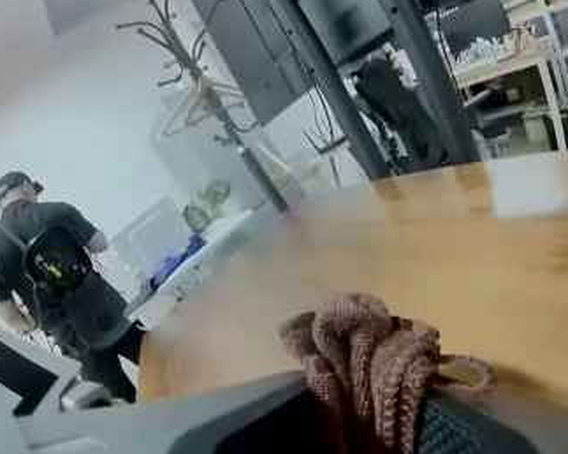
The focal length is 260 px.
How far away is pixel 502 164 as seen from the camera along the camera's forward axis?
0.285 m

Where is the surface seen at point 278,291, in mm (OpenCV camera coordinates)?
(-10, 93, 388)

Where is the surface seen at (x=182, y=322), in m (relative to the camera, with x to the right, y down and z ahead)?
(-0.223, 0.197, 0.555)

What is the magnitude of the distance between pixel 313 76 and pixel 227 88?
2.236 feet

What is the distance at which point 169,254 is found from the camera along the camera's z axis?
115.1 centimetres

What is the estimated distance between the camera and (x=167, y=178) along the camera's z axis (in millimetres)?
2018

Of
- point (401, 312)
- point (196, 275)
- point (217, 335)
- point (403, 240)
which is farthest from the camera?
point (196, 275)

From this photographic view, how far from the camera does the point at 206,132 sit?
5.407 feet

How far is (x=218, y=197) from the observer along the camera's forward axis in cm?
119.9

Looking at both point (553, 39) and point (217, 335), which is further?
point (553, 39)

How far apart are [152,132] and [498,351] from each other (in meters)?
2.152

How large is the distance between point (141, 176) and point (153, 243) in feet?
3.444

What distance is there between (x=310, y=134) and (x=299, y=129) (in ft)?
0.430

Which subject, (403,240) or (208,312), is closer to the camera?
(403,240)

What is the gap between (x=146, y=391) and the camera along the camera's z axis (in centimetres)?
39.1

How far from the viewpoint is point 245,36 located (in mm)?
763

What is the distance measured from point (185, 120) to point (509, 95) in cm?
308.2

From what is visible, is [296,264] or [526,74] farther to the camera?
[526,74]

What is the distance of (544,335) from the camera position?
10.0 centimetres

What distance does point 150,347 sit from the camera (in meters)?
0.558

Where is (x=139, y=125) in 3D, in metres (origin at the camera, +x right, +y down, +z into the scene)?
(-1.105, -0.747, 1.946)

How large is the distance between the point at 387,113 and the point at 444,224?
1.330m

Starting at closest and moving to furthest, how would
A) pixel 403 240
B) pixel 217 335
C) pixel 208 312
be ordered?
pixel 403 240, pixel 217 335, pixel 208 312
